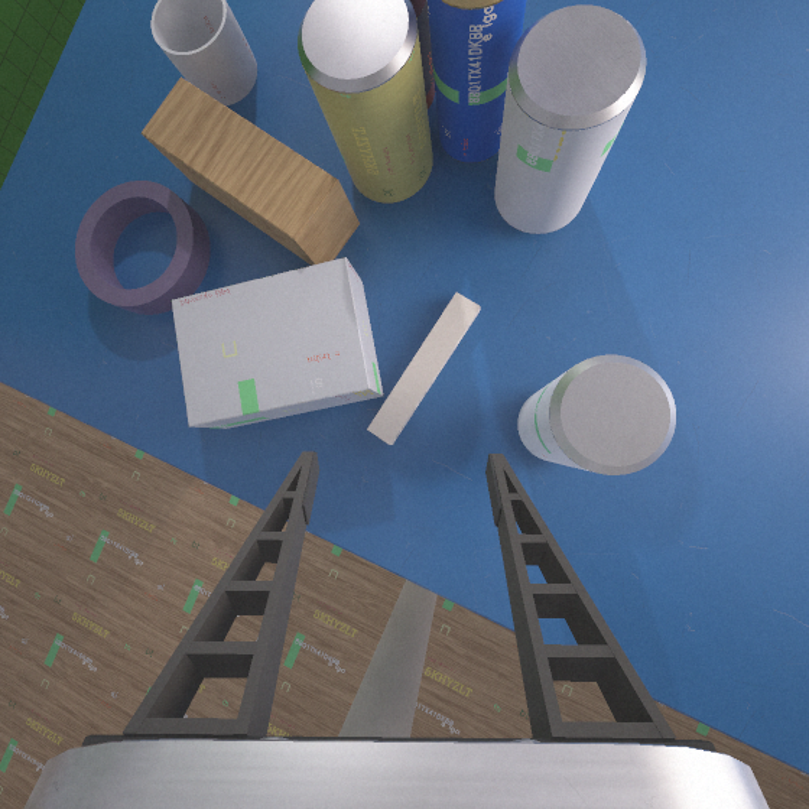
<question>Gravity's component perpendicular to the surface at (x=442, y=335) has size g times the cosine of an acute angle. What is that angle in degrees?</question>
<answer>0 deg</answer>
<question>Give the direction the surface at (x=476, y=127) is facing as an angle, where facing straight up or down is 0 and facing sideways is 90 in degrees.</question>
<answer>90 deg</answer>
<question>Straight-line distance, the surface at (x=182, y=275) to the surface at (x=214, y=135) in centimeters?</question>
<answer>10 cm</answer>
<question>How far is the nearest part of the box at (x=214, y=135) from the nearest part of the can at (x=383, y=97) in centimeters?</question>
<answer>2 cm</answer>
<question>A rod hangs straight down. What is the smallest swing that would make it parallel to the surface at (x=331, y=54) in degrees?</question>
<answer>90 deg</answer>
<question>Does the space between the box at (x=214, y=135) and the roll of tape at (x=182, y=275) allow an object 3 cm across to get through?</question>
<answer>no</answer>
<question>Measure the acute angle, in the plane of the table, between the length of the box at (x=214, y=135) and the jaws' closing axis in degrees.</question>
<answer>36 deg</answer>
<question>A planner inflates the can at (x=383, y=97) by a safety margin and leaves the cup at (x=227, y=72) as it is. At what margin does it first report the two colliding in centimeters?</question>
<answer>11 cm</answer>
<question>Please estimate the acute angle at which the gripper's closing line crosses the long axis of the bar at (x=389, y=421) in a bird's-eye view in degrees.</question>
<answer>57 deg</answer>
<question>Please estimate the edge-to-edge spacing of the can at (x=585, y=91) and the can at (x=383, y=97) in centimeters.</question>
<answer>5 cm</answer>
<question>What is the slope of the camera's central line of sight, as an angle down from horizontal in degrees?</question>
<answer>81 deg</answer>
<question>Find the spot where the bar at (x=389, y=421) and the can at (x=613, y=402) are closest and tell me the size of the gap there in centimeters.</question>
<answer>6 cm</answer>
